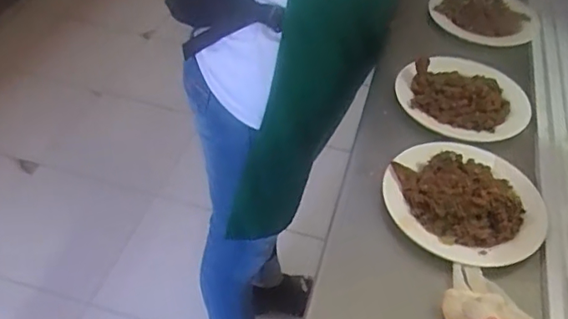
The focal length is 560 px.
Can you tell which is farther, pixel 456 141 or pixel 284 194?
pixel 284 194

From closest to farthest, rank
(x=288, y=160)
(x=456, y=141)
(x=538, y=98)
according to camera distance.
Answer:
(x=456, y=141) → (x=538, y=98) → (x=288, y=160)

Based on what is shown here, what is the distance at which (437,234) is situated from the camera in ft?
1.62

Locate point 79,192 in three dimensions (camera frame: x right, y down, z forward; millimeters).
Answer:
(-630, 102, 1738)

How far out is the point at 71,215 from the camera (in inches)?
65.62

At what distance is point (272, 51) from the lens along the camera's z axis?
71.6cm

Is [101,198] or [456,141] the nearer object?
[456,141]

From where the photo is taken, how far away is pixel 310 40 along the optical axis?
0.77 meters

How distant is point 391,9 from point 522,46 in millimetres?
184

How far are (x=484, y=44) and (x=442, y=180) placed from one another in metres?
0.30

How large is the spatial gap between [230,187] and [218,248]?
13.3cm

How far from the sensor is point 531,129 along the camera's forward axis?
62.0 cm

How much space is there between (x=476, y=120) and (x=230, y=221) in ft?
1.48

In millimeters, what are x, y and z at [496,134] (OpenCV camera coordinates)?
(228, -27, 605)

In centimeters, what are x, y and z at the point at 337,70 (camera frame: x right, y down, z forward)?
(7.8, -13.0, 82.3)

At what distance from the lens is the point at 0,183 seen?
167.0 cm

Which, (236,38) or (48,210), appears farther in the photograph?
(48,210)

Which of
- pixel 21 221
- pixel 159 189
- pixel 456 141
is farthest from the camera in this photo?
pixel 159 189

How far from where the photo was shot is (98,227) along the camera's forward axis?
65.58 inches

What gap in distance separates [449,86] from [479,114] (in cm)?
4.8

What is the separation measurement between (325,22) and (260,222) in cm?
33.6

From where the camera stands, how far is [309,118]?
85.9cm

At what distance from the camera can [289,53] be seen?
0.77 m
